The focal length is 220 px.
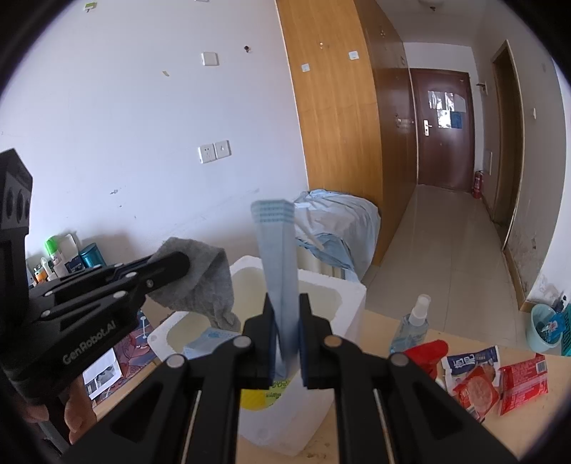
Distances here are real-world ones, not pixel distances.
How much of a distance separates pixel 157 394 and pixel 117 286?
68mm

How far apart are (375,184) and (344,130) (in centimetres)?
40.1

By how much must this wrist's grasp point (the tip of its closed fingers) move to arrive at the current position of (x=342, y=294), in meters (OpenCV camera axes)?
(0.054, 0.014, 0.077)

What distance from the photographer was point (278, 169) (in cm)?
134.3

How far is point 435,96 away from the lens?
217.5 centimetres

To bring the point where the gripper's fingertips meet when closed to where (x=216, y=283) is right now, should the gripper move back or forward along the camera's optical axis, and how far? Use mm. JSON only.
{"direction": "forward", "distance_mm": 33}

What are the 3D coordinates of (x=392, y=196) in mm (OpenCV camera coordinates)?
(840, -373, 1561)

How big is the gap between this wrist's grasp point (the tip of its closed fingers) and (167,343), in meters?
0.146

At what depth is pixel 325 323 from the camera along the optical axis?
0.299 feet

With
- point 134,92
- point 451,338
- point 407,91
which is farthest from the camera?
point 407,91

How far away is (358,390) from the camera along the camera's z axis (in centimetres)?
5.2

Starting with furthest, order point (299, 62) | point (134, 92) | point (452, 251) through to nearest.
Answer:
point (452, 251) > point (299, 62) > point (134, 92)

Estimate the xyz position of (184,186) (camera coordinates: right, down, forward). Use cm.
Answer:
(-45.9, -25.8, 89.1)

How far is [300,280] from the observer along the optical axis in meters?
0.240

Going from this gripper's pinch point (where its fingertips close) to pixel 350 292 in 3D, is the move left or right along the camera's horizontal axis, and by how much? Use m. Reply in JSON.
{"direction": "right", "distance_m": 0.062}

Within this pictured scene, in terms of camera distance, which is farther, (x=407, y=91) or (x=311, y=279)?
(x=407, y=91)

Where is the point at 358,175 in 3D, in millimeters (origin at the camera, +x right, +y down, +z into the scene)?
(482, -450, 1350)

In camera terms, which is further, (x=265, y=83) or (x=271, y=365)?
(x=265, y=83)

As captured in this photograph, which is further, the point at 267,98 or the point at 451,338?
the point at 267,98

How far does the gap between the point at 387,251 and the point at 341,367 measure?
1872 millimetres

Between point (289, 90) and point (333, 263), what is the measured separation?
3.926 ft

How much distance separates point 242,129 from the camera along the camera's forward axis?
3.464ft

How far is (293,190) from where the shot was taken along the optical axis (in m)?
1.506

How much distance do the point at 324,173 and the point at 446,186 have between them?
2743 millimetres

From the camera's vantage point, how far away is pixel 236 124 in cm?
101.8

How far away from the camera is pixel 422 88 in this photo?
7.347 ft

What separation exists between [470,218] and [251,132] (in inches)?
101.77
